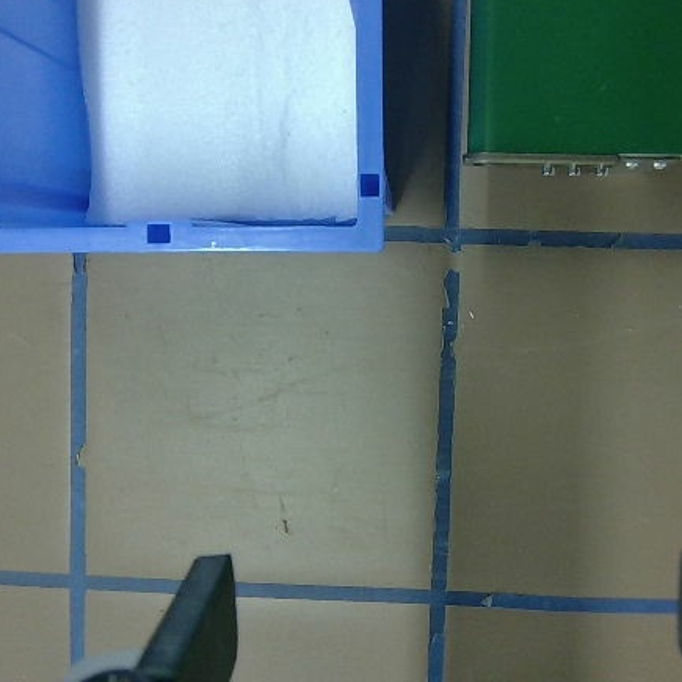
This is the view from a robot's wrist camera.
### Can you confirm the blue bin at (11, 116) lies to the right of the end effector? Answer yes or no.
no

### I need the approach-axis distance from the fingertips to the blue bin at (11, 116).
About 0.219m along the axis.

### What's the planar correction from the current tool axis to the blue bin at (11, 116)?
Move 0.206m to the left and 0.130m up.

